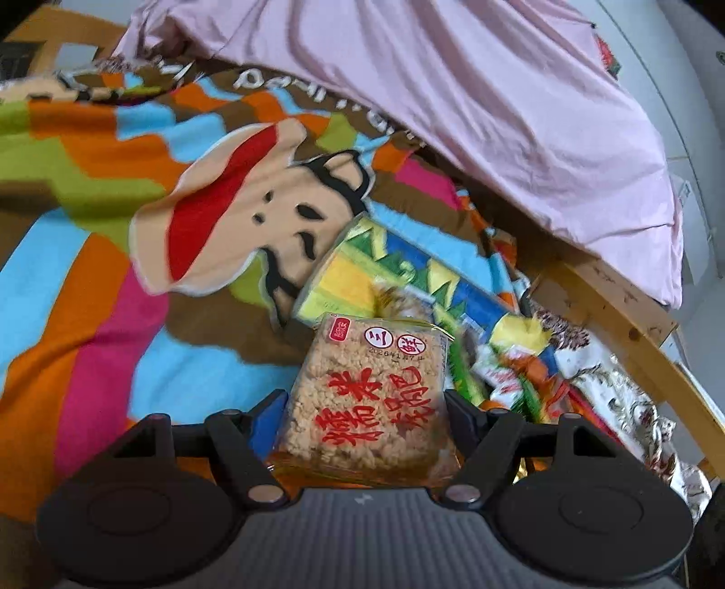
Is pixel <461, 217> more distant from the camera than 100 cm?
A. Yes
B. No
B

